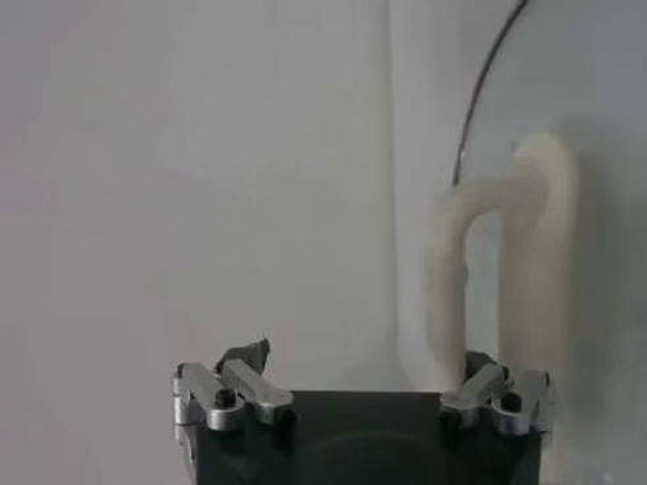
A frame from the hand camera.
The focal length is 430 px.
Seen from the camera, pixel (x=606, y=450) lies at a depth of 168 mm.
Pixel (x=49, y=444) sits 563 mm from the camera.
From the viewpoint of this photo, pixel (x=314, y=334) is 543 mm away.
